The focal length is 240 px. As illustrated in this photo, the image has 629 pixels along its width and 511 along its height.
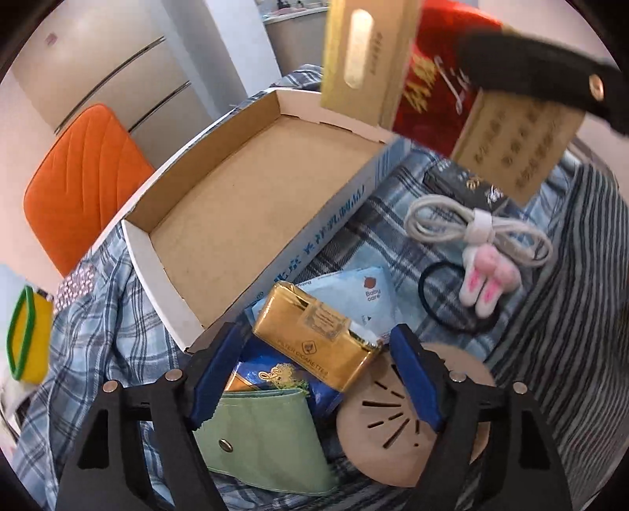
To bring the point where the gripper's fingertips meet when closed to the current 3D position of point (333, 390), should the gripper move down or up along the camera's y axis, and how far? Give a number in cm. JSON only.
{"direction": "down", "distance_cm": 2.4}

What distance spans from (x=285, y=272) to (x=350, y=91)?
109mm

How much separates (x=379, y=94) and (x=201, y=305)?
0.592 feet

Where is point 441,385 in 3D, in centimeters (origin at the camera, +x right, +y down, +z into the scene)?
(4.3, 4.1, 6.5)

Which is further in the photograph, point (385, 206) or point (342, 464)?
point (385, 206)

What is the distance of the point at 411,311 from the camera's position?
0.140 m

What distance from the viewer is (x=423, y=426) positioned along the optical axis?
82 mm

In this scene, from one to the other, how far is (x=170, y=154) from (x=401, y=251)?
1.016 meters

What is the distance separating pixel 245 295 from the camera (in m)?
0.131

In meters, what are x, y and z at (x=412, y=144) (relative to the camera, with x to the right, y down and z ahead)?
(0.096, -0.114, 0.199)

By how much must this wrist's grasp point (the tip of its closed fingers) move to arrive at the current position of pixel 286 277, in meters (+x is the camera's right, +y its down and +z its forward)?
(-0.017, -0.025, 0.025)

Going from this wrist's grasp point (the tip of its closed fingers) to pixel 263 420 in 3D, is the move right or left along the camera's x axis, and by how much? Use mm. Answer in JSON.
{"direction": "left", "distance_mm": 24}

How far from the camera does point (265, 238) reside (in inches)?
7.54

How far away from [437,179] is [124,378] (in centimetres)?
30.4

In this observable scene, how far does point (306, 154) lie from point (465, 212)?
16.2 cm

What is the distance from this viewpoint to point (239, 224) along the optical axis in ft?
0.669

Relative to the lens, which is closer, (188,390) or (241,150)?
(188,390)

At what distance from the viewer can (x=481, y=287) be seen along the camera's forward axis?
0.383ft

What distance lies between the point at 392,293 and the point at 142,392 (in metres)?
0.127

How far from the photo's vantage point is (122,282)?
20.9cm

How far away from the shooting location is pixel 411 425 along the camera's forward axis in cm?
8.4

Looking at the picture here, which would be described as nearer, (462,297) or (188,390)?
(188,390)

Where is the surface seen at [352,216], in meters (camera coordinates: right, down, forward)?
(0.030, -0.034, 0.179)

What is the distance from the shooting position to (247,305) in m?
0.139

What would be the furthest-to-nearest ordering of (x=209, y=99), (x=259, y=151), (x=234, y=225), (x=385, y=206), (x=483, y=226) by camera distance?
(x=209, y=99)
(x=259, y=151)
(x=234, y=225)
(x=385, y=206)
(x=483, y=226)

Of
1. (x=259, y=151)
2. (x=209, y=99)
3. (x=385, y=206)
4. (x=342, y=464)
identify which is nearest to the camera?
(x=342, y=464)

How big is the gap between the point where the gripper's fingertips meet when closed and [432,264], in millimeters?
89
